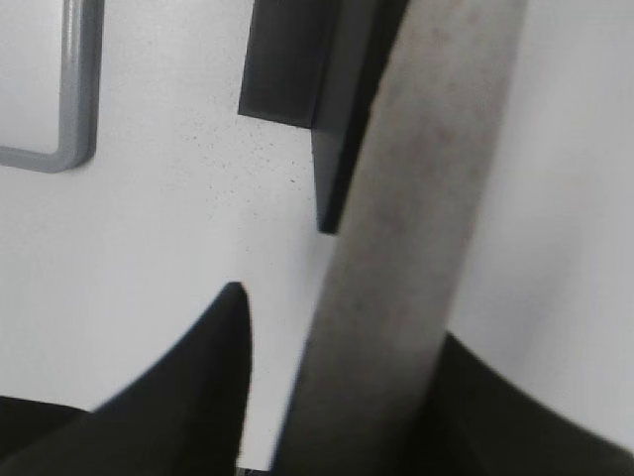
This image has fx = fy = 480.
How far is the spot at (189, 48) from where the picture was taken (cm)? -> 18 cm
Next: the spot at (71, 133) or the spot at (525, 362), which is closer to the camera? -> the spot at (71, 133)
Next: depth of the spot at (540, 339) minus depth of the spot at (49, 191). Give it in cm. -> 3 cm
How far off is the spot at (71, 133) from the spot at (552, 269) (cm)? -> 21 cm
Estimate the distance from the camera to the spot at (551, 241). Give it in cm. -> 22 cm
